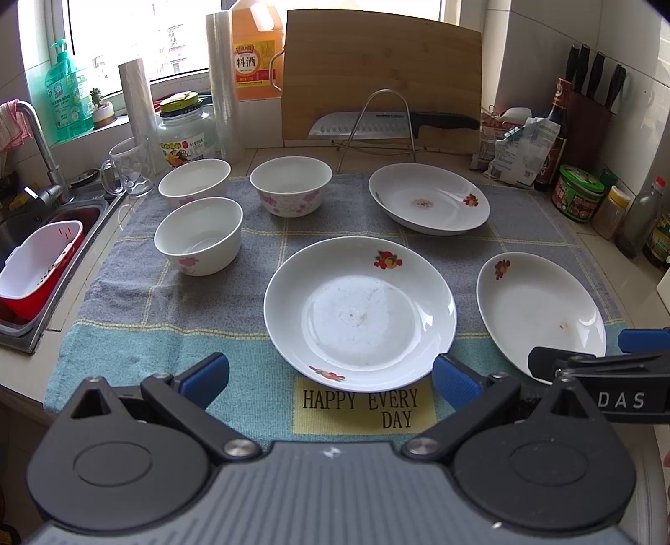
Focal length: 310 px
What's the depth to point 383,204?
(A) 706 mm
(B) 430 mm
(B)
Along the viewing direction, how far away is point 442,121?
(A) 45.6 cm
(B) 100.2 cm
(A)
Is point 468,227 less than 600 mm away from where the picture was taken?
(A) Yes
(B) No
(A)
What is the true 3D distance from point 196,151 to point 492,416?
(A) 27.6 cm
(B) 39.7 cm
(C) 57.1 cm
(C)
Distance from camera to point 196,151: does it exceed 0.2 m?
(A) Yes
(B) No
(A)
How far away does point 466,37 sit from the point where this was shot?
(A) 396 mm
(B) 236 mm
(A)
